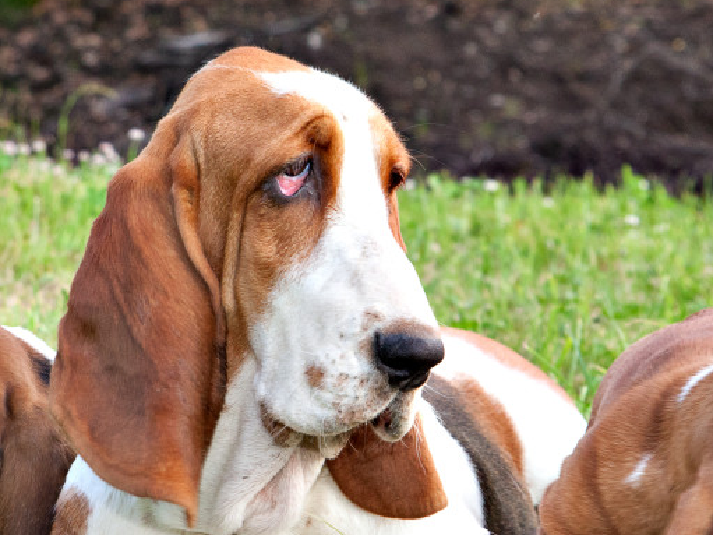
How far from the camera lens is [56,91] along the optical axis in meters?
8.96

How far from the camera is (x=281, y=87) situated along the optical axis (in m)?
2.72

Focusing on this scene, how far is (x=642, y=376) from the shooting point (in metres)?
3.45

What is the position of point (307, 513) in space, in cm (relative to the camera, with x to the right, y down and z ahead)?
(-10, 50, 292)

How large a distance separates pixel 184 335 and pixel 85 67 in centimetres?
688

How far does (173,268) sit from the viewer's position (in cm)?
263

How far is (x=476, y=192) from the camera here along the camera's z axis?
7.25m

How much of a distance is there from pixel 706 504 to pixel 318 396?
2.66 feet

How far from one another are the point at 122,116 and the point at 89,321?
607 cm

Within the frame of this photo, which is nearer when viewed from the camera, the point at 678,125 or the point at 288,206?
the point at 288,206

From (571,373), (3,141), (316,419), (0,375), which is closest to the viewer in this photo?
(316,419)

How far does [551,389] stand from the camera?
13.4 feet

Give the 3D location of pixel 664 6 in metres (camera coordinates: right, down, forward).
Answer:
(2.29, -1.93, 10.74)

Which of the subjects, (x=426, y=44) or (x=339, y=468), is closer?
(x=339, y=468)

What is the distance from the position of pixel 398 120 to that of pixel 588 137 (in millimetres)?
1112

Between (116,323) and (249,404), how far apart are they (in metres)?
0.30

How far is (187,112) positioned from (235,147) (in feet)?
0.53

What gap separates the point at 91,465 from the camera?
2616 mm

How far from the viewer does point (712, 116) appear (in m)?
8.79

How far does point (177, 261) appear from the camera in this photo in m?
2.64

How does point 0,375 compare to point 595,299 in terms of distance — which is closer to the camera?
point 0,375

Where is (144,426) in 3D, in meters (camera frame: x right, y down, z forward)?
(-0.38, 0.29, 2.60)

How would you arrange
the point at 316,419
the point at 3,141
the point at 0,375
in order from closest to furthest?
1. the point at 316,419
2. the point at 0,375
3. the point at 3,141
